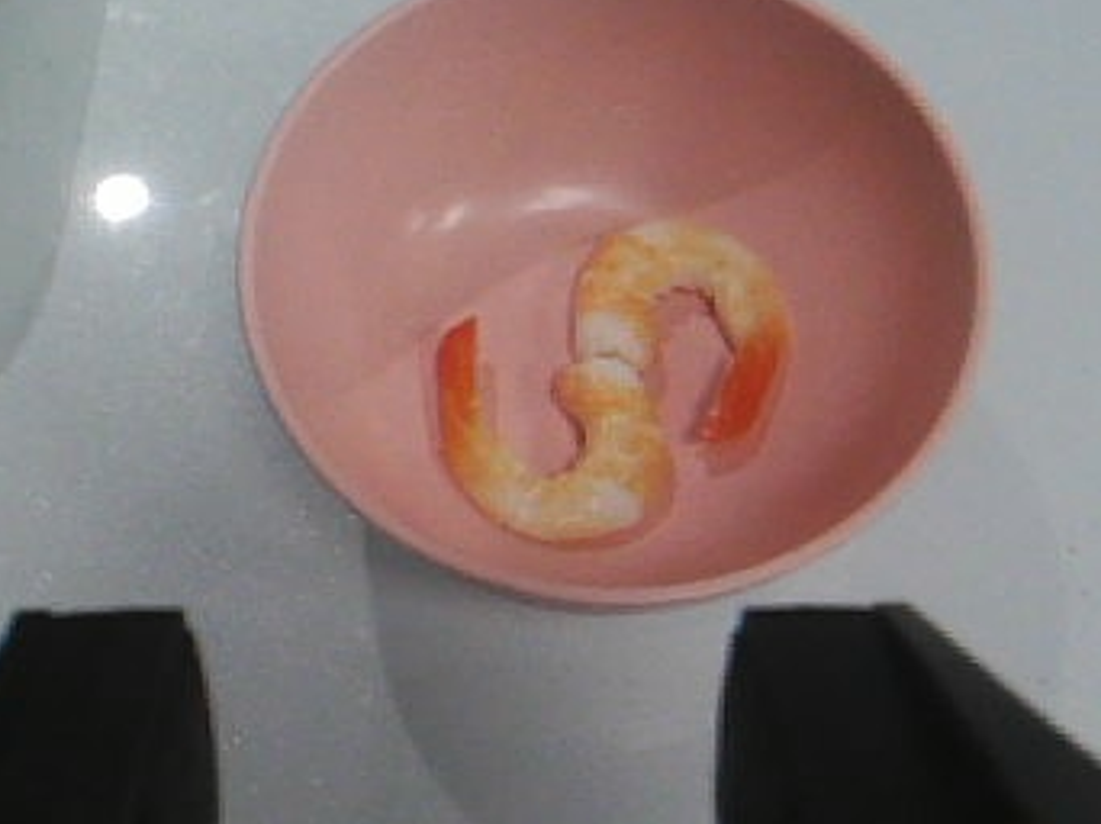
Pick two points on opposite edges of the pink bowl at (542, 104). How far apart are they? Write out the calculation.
Physical size ~ 12.9 cm
Opposite edges: (243, 278), (983, 278)
Apparent size = 983 - 243 = 740 px
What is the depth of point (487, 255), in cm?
32.5
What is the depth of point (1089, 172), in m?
0.351
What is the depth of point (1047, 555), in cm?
31.0
